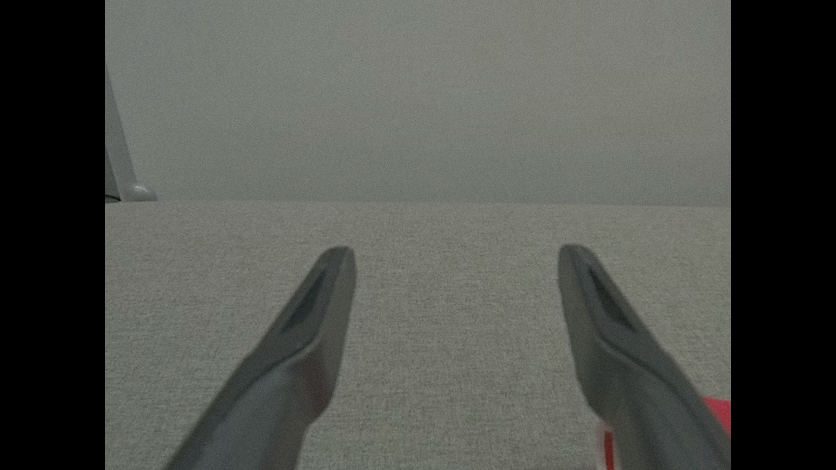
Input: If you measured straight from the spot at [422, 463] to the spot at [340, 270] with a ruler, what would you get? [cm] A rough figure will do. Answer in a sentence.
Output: The spot at [422, 463] and the spot at [340, 270] sit about 17 centimetres from each other.
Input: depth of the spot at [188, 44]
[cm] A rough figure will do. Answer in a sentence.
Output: The spot at [188, 44] lies at roughly 62 centimetres from the camera.
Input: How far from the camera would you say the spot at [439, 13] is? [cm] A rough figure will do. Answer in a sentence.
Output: Relative to the camera, the spot at [439, 13] sits at a depth of 59 centimetres.
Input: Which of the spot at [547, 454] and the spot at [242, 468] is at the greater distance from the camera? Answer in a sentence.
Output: Ranking the spot at [547, 454] and the spot at [242, 468] by depth, the farther comes out as the spot at [547, 454].
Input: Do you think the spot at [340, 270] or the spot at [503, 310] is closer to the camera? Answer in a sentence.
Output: Between the spot at [340, 270] and the spot at [503, 310], the one that comes first in depth is the spot at [340, 270].
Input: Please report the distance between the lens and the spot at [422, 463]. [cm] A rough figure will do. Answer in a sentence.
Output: In camera coordinates, the spot at [422, 463] has a depth of 23 centimetres.
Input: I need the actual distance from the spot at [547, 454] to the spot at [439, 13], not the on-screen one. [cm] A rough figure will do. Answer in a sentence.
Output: The vector from the spot at [547, 454] to the spot at [439, 13] has a length of 50 centimetres.
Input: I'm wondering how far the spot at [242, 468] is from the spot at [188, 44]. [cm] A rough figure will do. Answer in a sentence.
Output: The Euclidean distance from the spot at [188, 44] to the spot at [242, 468] measures 66 centimetres.
